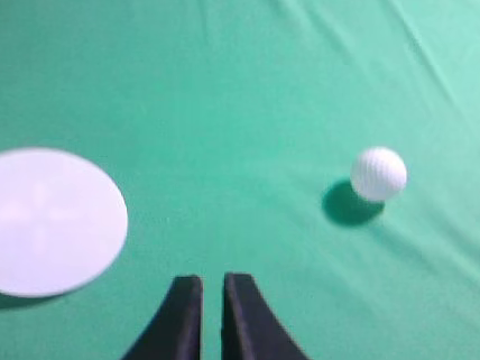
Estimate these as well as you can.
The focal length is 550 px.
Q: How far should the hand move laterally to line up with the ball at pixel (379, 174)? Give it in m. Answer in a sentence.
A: Centering the tool tip on the ball at pixel (379, 174) calls for a sideways translation of 0.121 meters right.
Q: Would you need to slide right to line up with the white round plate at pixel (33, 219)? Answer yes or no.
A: No.
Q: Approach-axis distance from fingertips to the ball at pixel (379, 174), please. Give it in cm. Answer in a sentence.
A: In the pointing direction, the distance still to close between the jaws and the ball at pixel (379, 174) is 27.2 centimeters.
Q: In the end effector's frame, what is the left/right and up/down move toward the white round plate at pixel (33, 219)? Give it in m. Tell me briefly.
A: Move 0.121 meters left and 0.091 meters down.
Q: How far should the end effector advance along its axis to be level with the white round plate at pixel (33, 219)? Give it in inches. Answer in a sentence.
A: The approach depth from the fingertips to the white round plate at pixel (33, 219) is about 9.3 inches.
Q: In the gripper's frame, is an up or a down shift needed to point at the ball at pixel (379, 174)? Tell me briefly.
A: The gripper should go down.
